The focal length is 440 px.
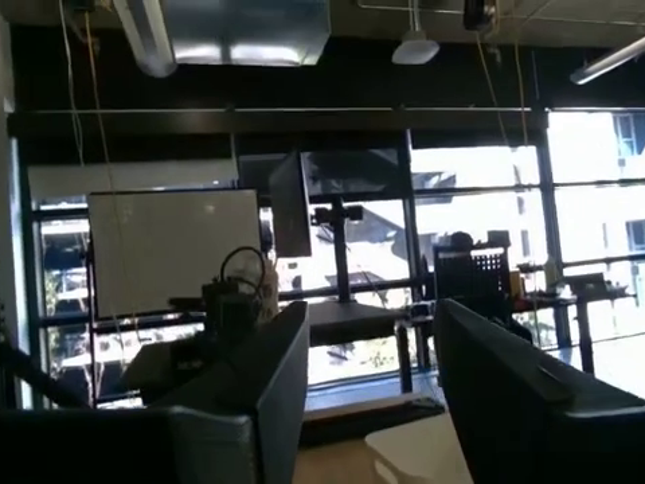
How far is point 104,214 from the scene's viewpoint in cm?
305.0

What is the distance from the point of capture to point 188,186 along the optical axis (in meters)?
3.58

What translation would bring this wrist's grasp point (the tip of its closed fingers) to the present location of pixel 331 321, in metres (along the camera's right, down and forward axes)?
(0.011, 0.203, 1.105)

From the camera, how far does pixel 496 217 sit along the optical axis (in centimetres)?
417.8

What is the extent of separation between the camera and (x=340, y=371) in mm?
3621

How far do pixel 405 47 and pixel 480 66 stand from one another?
931mm

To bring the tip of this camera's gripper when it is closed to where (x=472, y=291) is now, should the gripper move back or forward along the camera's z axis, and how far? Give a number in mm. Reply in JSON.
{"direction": "forward", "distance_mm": 2467}

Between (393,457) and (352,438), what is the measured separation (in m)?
0.23

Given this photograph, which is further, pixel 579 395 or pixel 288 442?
pixel 288 442

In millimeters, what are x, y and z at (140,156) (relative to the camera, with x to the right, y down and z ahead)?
(-1450, -681, 3495)

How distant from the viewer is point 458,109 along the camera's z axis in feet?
13.37

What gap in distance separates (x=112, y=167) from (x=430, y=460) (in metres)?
3.49

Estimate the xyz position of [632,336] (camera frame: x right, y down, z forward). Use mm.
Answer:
(3339, 1021, 4565)

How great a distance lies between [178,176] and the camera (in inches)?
140.22

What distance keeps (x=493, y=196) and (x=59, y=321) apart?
388.9 cm

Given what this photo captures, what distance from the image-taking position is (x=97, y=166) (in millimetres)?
3413

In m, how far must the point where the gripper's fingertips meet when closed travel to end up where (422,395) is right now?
0.90

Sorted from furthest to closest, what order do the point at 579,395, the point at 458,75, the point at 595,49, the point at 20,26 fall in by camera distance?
the point at 595,49 > the point at 458,75 > the point at 20,26 > the point at 579,395

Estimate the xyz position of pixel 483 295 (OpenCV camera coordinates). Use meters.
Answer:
(0.966, 0.319, 2.591)

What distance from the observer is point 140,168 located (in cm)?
349.7

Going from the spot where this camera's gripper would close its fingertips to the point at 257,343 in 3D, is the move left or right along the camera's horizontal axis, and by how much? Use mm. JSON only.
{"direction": "left", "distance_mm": 25}

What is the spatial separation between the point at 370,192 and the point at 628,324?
3193 millimetres

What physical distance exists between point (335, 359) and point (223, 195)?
1.61 m

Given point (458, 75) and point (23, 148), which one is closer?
point (23, 148)

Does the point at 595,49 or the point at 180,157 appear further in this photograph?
the point at 595,49

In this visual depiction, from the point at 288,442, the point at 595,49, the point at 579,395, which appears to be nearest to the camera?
the point at 579,395

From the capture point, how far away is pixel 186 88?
351.2 cm
